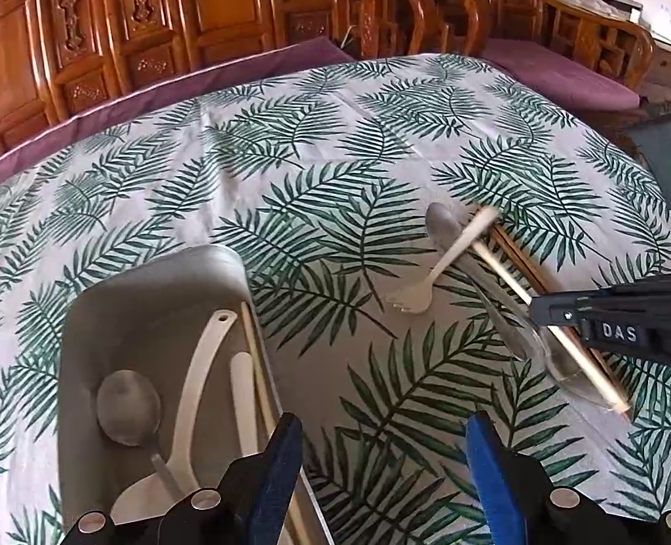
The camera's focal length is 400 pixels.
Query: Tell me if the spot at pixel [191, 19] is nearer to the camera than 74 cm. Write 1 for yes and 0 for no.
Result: 0
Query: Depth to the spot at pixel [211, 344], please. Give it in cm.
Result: It's 22.7 cm away.
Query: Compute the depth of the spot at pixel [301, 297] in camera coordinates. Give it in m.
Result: That's 0.275 m.
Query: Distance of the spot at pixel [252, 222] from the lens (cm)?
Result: 33.3 cm, roughly.
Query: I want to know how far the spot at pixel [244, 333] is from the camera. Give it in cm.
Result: Close to 25.0 cm.
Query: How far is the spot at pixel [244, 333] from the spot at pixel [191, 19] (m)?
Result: They're about 1.133 m apart.
